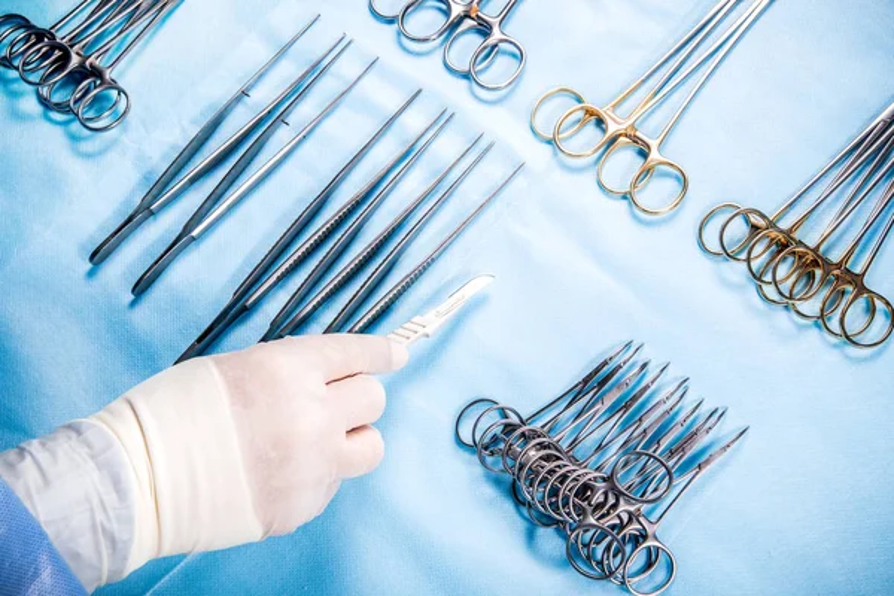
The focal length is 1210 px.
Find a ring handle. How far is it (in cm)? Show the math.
Pixel: (650, 176)
Endpoints: (642, 212), (671, 161)
Apparent size = √((671 - 642)² + (212 - 161)²) = 59 px
True size ≈ 3.0 cm
Depth = focal length × true size / apparent size = 1210 × 3.0 / 59 = 61.5 cm
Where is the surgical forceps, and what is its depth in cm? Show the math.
Pixel: (318, 237)
Endpoints: (178, 359), (443, 112)
Apparent size = √((443 - 178)² + (359 - 112)²) = 362 px
True size ≈ 17.6 cm
Depth = focal length × true size / apparent size = 1210 × 17.6 / 362 = 58.8 cm
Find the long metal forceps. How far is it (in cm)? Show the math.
Pixel: (282, 245)
Endpoints: (181, 361), (419, 90)
Apparent size = √((419 - 181)² + (361 - 90)²) = 361 px
True size ≈ 17.3 cm
Depth = focal length × true size / apparent size = 1210 × 17.3 / 361 = 58.0 cm
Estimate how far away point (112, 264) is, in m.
0.600
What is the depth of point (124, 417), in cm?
50.6
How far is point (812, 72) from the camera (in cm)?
64.7
